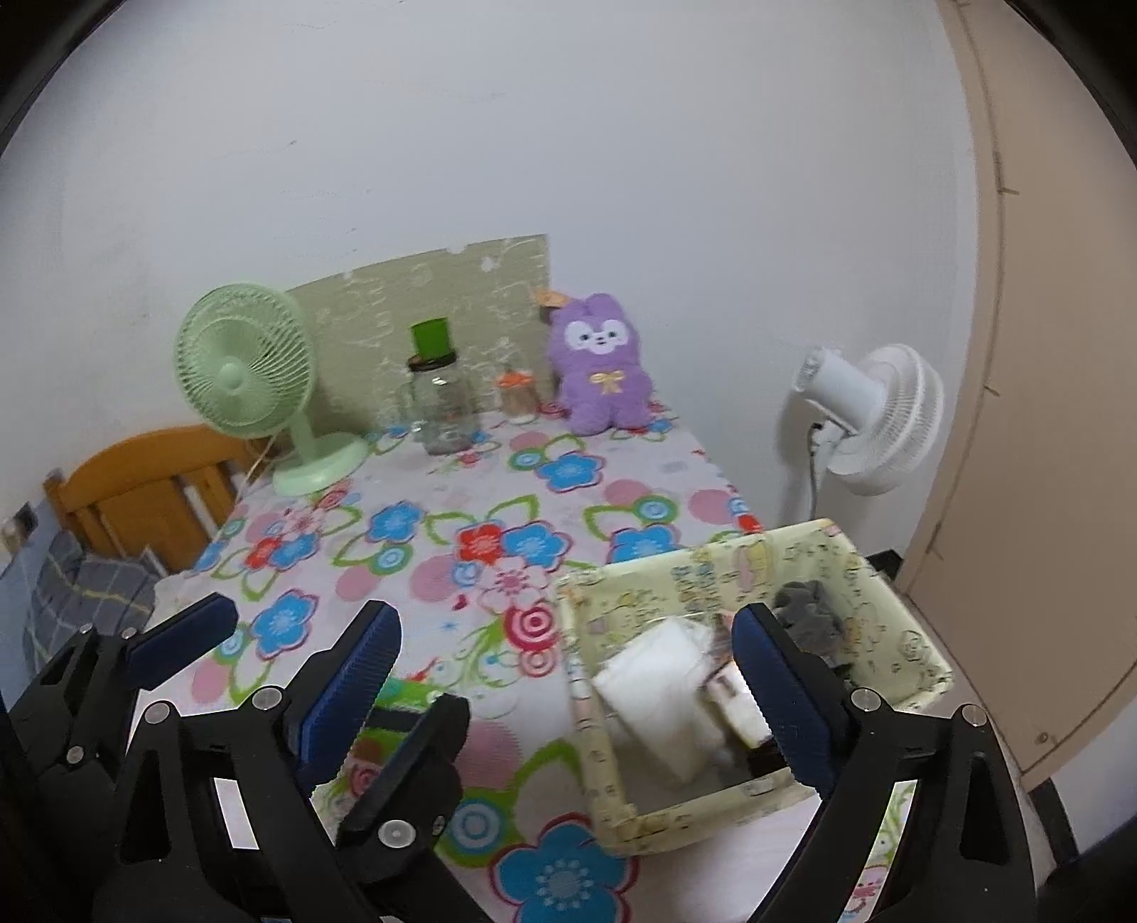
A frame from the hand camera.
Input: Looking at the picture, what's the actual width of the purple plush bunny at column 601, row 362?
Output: Somewhere near 13.4 centimetres.
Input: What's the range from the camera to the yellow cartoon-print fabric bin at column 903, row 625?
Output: That's 18.9 centimetres.
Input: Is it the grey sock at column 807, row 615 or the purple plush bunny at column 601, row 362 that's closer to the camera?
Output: The grey sock is nearer the lens.
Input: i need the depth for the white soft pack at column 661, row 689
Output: Approximately 22.9 centimetres.
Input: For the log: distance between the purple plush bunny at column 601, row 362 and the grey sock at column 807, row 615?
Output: Roughly 45.3 centimetres in a straight line.
